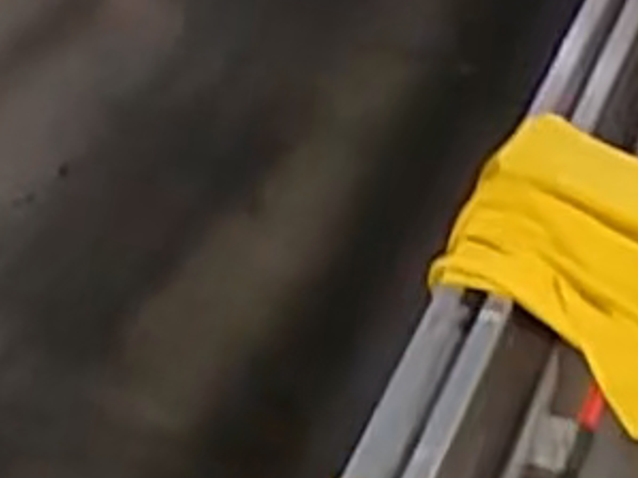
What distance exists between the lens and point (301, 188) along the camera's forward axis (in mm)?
2501

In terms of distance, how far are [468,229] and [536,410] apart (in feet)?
0.432

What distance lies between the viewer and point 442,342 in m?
0.886

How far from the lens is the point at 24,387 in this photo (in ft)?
6.792

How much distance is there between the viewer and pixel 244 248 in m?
2.364

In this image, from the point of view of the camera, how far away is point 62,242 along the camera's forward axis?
241.1cm

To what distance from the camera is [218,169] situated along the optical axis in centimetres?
257.0

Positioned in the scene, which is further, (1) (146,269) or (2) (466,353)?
(1) (146,269)

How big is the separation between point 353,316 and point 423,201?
1.149 ft

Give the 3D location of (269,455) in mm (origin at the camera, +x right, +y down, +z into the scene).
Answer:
(-70, 310, 1924)

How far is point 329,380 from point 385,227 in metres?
0.406

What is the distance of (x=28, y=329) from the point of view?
7.260 feet

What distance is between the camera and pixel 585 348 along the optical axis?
85.9 cm

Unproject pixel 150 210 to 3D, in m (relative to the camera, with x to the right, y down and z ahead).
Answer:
(-0.312, -0.054, 2.488)

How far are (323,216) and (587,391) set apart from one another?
1562 mm

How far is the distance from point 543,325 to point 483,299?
43mm

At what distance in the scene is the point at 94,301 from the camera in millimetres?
2267

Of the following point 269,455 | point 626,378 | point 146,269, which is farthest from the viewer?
point 146,269

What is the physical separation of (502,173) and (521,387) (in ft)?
0.501

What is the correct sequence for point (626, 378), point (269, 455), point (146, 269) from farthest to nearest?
point (146, 269)
point (269, 455)
point (626, 378)

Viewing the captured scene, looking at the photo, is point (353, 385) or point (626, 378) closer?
point (626, 378)

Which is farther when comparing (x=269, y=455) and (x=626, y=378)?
(x=269, y=455)

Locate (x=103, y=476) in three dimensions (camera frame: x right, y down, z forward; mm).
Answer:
(-308, 340, 1932)
